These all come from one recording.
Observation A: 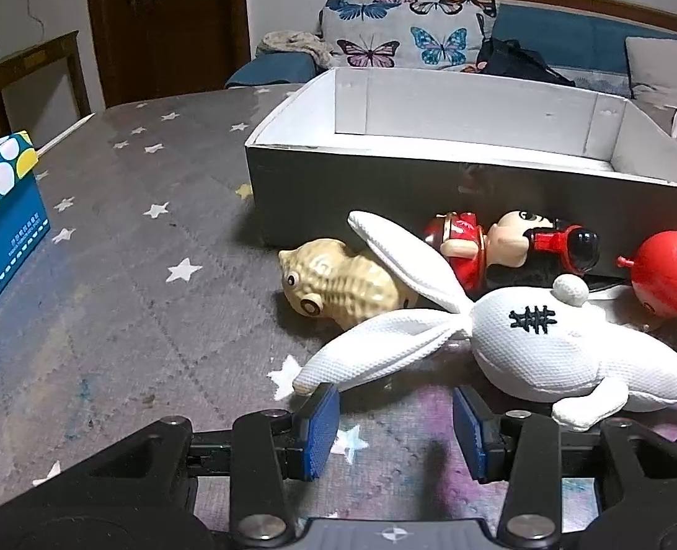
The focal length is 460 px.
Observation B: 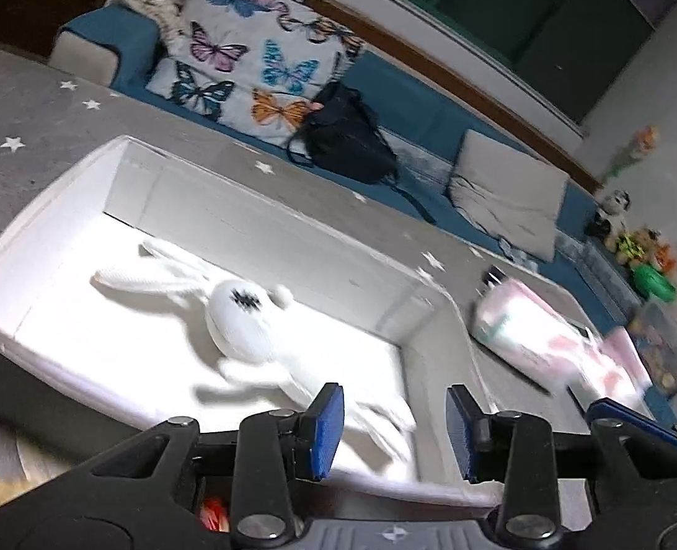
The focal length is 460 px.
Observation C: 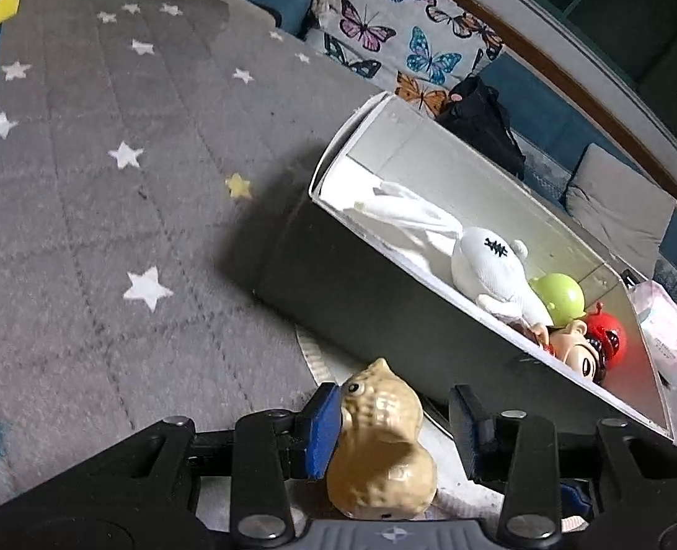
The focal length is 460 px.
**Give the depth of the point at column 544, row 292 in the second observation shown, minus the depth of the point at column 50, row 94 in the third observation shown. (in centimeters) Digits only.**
46.6

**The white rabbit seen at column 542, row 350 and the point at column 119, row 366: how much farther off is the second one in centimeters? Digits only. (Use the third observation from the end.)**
6.4

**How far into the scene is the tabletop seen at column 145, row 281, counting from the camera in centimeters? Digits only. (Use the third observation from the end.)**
28.0

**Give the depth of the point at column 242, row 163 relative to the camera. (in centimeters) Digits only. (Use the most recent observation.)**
30.8

